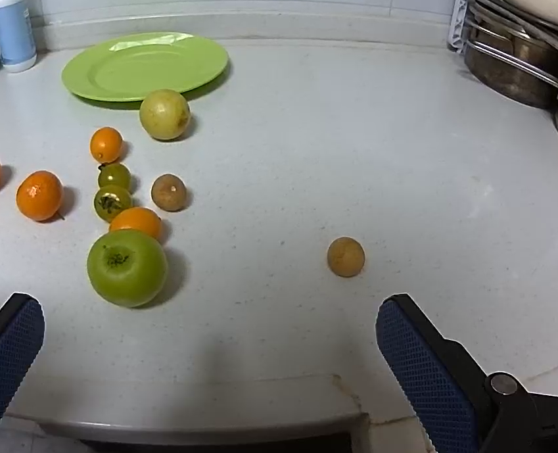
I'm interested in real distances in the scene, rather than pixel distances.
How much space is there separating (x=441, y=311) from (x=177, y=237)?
202 mm

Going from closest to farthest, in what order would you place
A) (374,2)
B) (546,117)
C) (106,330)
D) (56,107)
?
(106,330), (56,107), (546,117), (374,2)

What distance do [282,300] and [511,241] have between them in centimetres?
21.8

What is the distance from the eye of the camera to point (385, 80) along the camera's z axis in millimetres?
529

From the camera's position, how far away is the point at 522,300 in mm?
279

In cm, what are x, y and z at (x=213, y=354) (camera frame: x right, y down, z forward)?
(-3.7, 7.8, 23.6)

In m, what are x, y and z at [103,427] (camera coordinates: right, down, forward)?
(-0.092, 0.116, 0.192)

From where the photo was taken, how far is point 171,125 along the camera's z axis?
0.36 m

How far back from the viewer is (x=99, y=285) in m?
0.22

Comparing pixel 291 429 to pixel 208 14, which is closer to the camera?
pixel 291 429

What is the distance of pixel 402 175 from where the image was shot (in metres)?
0.38

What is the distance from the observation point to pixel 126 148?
36.9 cm

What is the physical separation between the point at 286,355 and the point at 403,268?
0.11 m

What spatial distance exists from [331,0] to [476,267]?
0.50 m

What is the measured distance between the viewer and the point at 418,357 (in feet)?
0.30

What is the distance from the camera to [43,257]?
0.27 metres

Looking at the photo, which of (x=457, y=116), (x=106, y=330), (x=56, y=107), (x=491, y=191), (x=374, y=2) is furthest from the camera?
(x=374, y=2)

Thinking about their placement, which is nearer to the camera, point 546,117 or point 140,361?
point 140,361

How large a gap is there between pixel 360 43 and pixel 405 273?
479 millimetres

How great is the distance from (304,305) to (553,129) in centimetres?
48.8

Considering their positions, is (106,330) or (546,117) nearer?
(106,330)

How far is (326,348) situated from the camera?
9.67 inches

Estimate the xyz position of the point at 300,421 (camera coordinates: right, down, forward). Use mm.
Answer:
(15, 110, 211)
